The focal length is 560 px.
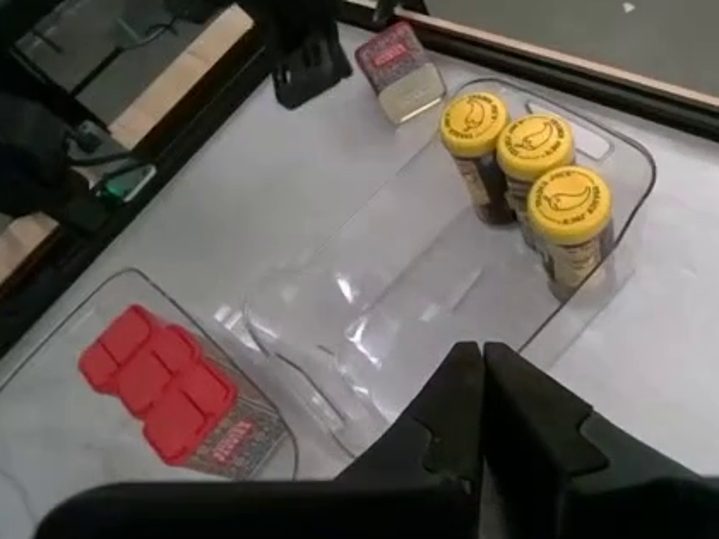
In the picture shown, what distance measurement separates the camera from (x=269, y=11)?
1.451ft

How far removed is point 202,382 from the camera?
416 mm

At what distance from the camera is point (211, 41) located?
793 millimetres

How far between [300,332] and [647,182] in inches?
12.64

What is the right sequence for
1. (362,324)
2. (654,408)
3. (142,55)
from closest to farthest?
1. (654,408)
2. (362,324)
3. (142,55)

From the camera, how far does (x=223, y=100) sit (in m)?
0.707

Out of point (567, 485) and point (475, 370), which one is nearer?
point (567, 485)

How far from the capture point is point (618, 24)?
5.299ft

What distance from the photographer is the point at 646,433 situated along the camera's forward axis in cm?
34.0

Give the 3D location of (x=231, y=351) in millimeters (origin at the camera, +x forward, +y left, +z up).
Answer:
(523, 114, -75)

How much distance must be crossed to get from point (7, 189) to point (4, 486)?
28.4 cm

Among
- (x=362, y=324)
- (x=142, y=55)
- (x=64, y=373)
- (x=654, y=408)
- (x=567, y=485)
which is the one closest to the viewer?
(x=567, y=485)

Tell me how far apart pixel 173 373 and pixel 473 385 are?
1.260ft

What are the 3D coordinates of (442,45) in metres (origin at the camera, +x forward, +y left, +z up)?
(0.587, -0.090, 0.241)

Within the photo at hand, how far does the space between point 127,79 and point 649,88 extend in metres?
2.570

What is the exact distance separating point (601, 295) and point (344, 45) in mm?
453

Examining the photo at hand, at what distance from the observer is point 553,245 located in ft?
1.070

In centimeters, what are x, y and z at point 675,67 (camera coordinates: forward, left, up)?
(145.1, -88.9, 57.1)

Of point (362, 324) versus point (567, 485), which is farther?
point (362, 324)

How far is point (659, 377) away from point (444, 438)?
1.149 ft

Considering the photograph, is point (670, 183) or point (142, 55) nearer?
point (670, 183)

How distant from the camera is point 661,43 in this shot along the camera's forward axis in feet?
4.965

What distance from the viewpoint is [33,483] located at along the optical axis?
551mm
